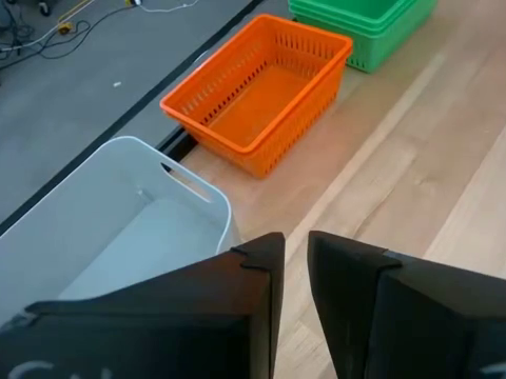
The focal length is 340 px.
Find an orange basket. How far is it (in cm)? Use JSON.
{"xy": [252, 99], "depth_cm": 38.0}
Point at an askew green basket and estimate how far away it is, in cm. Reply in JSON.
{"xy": [381, 21], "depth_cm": 32.7}
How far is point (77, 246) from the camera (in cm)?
29.8
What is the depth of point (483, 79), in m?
0.350
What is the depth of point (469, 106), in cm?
33.5
